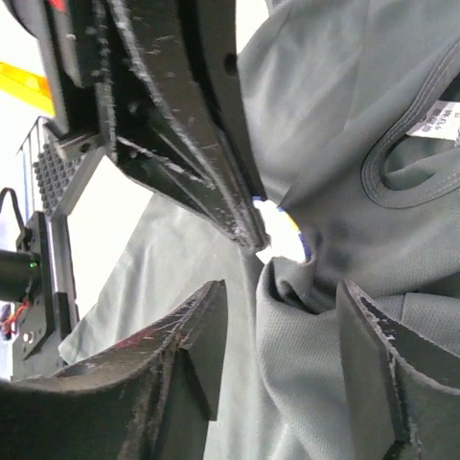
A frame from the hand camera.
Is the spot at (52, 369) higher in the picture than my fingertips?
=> no
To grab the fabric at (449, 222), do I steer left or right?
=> right
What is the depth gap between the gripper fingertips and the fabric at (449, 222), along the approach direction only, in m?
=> 0.036 metres
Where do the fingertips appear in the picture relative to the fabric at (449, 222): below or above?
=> below
